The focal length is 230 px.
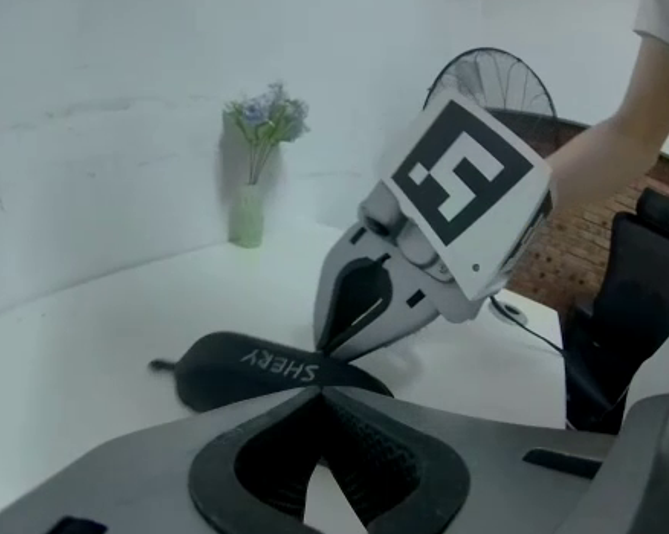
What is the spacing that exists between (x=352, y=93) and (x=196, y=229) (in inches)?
22.26

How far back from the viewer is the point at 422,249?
0.129m

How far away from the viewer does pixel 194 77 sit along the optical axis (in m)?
0.299

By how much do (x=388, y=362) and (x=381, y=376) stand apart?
0.022 meters

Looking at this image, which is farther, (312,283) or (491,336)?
(312,283)

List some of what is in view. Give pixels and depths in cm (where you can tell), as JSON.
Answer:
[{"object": "vase", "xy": [248, 215], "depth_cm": 41.6}, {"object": "case", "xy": [255, 366]}]

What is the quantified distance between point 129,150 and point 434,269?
0.457 meters

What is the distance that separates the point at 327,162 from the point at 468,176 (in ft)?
1.893

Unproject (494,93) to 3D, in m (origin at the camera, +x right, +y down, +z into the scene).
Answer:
(0.627, -0.668, 0.685)

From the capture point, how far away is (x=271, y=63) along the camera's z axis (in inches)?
15.25

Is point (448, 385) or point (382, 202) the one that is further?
point (448, 385)

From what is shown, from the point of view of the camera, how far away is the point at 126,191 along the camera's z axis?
11.38 inches

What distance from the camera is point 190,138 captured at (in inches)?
13.38

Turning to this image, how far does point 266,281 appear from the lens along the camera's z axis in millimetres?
347

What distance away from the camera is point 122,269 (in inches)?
12.52

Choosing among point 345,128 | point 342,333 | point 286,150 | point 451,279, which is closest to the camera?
point 451,279

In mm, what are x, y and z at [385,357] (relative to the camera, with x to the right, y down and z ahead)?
(55, 96, 233)

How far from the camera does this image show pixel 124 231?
0.305 meters
